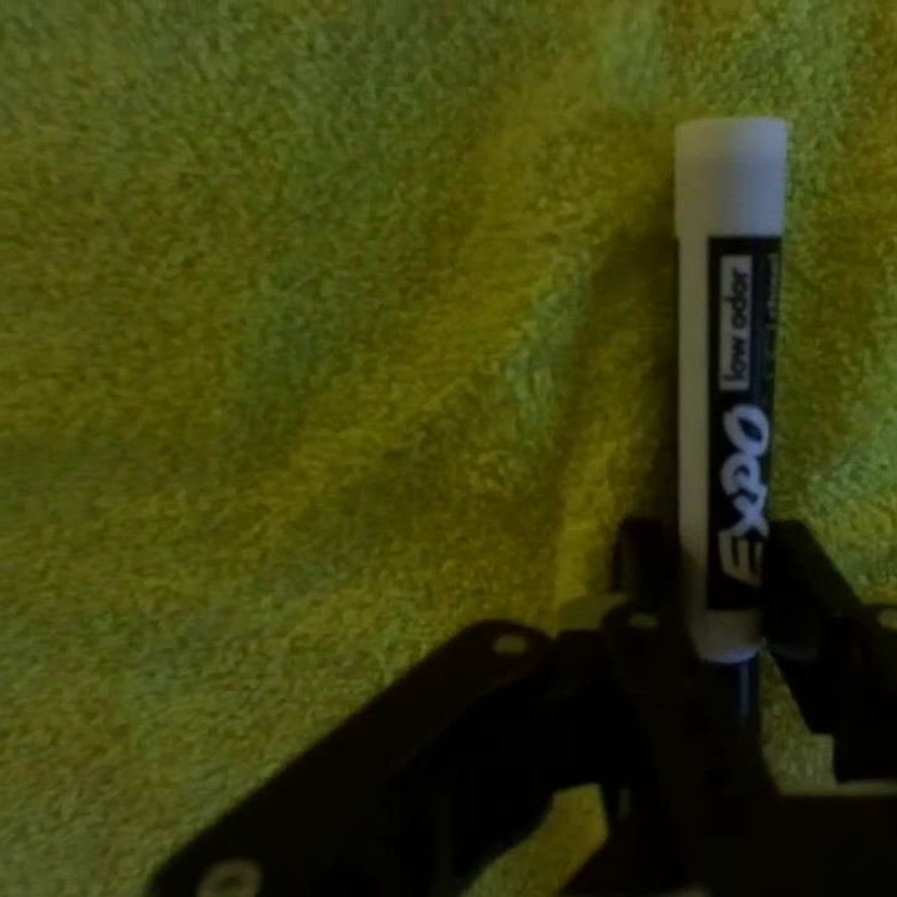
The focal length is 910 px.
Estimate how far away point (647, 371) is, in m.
0.168
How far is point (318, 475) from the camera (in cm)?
17.5
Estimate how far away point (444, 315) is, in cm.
16.8
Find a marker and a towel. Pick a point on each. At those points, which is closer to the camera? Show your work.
Marker: pixel (730, 151), depth ≈ 14.3 cm
Towel: pixel (216, 265), depth ≈ 16.7 cm
Comparison: 14.3 < 16.7
Answer: marker
